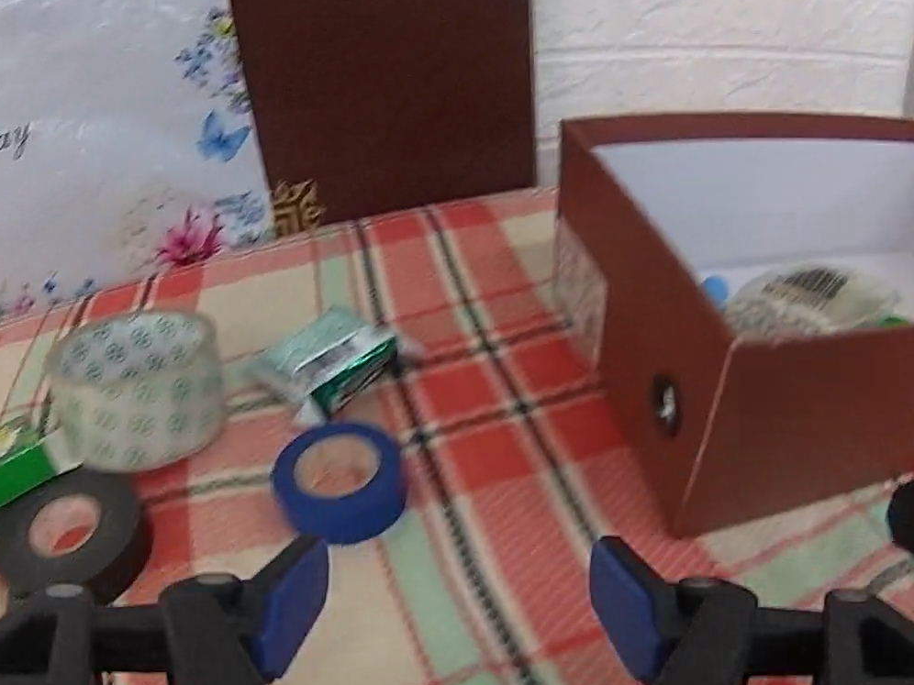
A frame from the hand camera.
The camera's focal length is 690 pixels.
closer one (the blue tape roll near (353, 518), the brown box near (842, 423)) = The brown box
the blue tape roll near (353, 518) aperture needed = 5 centimeters
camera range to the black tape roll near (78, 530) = 25 centimeters
